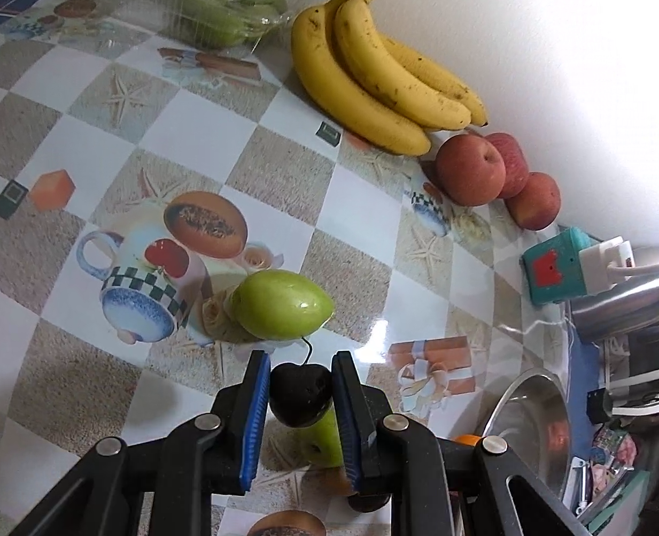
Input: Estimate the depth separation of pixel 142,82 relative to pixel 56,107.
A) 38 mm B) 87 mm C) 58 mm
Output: A
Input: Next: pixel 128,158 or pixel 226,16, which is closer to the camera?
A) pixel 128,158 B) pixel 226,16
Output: A
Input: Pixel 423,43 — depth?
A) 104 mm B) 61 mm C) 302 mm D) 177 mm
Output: C
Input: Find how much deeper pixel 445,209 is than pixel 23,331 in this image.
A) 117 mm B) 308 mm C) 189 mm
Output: C
